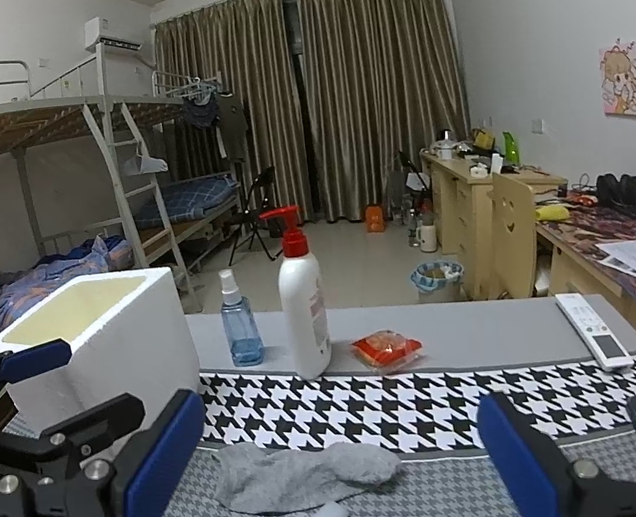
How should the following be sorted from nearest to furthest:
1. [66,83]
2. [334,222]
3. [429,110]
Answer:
[66,83] → [429,110] → [334,222]

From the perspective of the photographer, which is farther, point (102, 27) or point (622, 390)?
point (102, 27)

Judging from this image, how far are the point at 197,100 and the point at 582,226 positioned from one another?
9.641ft

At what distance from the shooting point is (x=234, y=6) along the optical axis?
10.640 ft

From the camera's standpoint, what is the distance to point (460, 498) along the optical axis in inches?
8.96

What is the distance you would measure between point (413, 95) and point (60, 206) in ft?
11.294

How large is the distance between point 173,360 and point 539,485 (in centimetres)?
36.6

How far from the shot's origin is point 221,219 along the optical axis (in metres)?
3.580

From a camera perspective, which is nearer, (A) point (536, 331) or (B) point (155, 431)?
(B) point (155, 431)

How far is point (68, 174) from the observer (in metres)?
2.451

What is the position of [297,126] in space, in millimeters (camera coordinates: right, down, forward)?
(-227, -1406, 3677)

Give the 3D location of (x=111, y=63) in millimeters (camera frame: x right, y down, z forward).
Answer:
(-2128, -2038, 2861)

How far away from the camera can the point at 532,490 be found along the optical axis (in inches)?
2.45

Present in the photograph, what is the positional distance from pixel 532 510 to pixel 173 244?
7.747 feet

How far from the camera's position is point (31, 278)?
1.348m

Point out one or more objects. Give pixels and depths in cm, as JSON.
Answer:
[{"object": "white foam box", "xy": [104, 328], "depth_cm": 26.1}, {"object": "remote", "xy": [594, 330], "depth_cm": 36.9}, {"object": "grey sock", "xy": [304, 476], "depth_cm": 26.4}]

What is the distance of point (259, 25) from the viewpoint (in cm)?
330.3

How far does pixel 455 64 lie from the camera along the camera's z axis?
317.3 cm
